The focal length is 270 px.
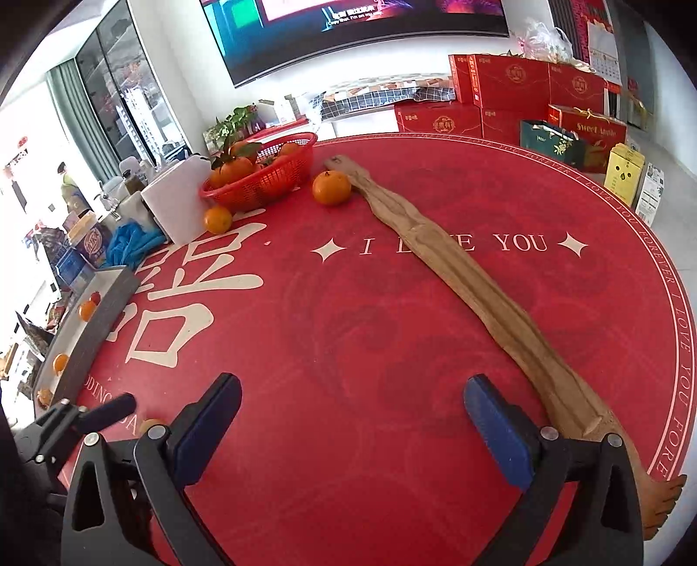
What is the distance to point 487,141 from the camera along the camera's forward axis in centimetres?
29.4

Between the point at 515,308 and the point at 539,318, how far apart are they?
0.020 m

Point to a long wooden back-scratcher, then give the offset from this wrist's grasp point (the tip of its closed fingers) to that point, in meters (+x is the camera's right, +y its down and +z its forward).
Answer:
(471, 279), offset (0.067, -0.047, 0.014)

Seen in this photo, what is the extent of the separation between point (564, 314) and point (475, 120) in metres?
1.340

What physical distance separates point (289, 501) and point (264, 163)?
361 mm

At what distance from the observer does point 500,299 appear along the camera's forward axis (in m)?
0.129

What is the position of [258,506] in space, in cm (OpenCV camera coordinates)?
(-4.6, 10.4, 9.7)

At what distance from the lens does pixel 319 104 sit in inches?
49.69

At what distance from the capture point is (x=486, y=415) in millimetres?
84

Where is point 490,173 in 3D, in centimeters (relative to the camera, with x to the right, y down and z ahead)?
(14.6, -13.0, 23.3)

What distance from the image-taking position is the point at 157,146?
1592 millimetres

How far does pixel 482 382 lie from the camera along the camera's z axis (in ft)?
0.311

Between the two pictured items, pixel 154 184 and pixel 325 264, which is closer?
pixel 325 264

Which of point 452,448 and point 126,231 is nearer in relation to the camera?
point 452,448

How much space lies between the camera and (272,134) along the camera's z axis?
1477 mm

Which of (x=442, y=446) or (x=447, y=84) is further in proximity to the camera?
(x=447, y=84)

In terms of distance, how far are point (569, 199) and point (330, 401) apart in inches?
10.46

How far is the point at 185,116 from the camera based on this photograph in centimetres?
142.2
